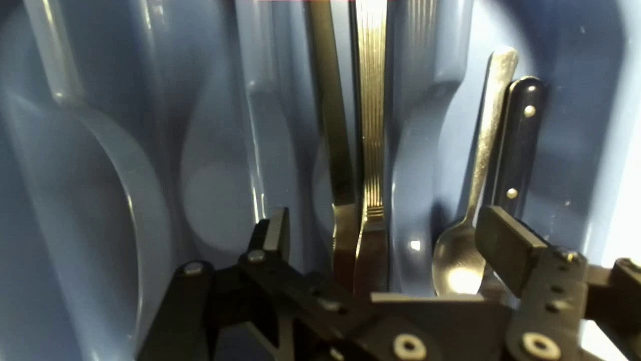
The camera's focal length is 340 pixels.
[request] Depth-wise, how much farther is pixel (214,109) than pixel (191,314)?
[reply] About 78 mm.
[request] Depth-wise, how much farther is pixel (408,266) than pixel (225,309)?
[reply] About 77 mm.
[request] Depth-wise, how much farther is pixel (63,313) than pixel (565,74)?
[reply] About 38 mm.
